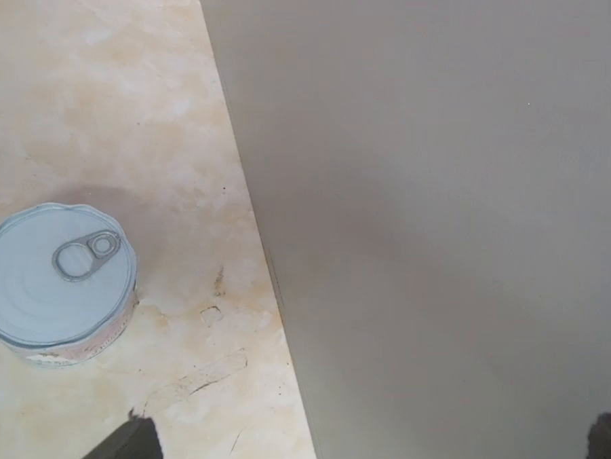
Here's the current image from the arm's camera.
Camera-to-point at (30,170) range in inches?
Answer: 13.2
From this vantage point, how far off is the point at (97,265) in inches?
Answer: 10.6
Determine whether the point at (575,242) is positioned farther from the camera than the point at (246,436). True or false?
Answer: false
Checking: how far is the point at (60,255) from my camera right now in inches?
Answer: 10.5
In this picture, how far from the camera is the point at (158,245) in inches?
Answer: 13.5
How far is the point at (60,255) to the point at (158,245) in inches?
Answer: 3.2
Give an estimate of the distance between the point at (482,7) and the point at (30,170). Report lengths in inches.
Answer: 12.4
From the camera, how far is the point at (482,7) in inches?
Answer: 4.9
